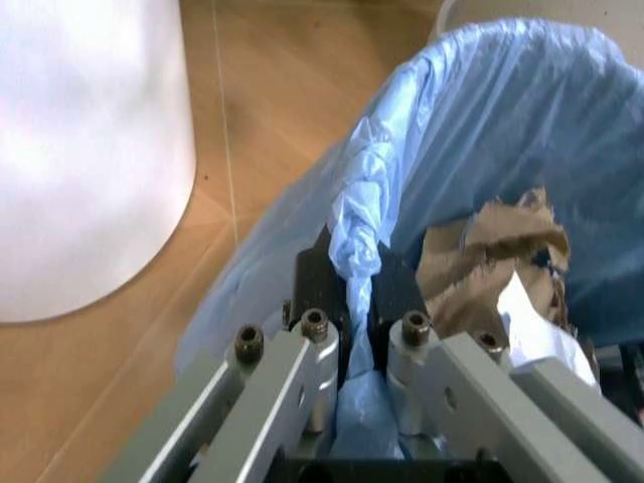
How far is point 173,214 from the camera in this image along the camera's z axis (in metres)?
0.43

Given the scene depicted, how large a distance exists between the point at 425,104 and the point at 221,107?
0.48 meters

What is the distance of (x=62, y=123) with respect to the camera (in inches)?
9.84

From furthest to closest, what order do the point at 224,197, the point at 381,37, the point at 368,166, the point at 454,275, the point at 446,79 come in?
the point at 381,37 → the point at 224,197 → the point at 454,275 → the point at 446,79 → the point at 368,166

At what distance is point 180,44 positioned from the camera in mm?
374

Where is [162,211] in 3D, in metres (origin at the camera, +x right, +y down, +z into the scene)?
(-0.197, -0.030, 0.406)

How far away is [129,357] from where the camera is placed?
384 millimetres

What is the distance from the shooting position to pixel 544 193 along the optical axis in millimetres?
202

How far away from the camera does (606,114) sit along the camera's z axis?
0.560 feet

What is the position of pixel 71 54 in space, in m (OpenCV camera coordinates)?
(-0.177, -0.101, 0.230)

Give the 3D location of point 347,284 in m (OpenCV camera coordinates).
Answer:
(0.009, 0.010, 0.105)

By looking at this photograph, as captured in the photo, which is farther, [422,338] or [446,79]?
[446,79]

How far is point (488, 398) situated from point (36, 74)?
29.7 centimetres

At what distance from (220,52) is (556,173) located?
0.57m

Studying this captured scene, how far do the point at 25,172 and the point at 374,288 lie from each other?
0.30 m

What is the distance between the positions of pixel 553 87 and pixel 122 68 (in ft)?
1.01

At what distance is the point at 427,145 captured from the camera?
175 millimetres

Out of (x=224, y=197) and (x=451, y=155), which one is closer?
(x=451, y=155)

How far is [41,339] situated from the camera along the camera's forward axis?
0.37 metres

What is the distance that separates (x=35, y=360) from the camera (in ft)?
1.20

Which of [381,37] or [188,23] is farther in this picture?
[381,37]

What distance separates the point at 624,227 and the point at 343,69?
53.9 cm

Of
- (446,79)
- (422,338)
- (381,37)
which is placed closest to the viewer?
(422,338)
